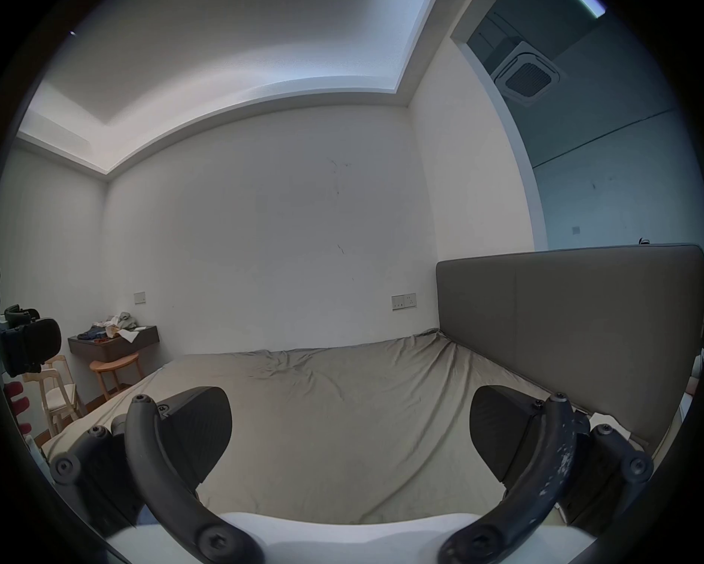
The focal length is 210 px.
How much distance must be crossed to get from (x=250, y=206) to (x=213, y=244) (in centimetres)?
39.0

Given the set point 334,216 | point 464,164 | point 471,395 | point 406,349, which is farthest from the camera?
point 334,216

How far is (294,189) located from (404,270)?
958 millimetres

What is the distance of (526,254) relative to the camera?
2.031ft

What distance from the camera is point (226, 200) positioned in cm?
131.0

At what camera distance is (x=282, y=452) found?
47.3 cm

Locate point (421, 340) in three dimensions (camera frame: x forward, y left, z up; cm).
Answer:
(133.4, -46.3, -38.7)

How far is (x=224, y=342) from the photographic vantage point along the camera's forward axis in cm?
133.9

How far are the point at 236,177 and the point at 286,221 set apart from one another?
556mm

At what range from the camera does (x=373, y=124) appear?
4.553 ft

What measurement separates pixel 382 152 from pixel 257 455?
1.834 m

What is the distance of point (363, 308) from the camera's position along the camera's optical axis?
4.664ft

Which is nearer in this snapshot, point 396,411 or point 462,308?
point 396,411

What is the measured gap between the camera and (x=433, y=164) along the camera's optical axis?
1.276 metres

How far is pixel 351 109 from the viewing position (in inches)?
53.90

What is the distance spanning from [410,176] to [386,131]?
0.443 m

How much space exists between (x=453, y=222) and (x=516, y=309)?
69.9 centimetres

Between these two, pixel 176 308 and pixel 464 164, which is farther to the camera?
pixel 176 308

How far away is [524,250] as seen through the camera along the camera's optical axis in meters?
0.673

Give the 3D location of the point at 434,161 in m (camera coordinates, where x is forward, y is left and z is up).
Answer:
(1.253, -0.574, 0.836)

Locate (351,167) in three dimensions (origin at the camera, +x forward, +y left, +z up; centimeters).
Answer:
(138.5, 0.4, 81.9)

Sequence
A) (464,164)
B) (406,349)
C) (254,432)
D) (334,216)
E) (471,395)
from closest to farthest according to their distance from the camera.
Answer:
(254,432)
(471,395)
(464,164)
(406,349)
(334,216)

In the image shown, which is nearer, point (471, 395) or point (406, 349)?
point (471, 395)
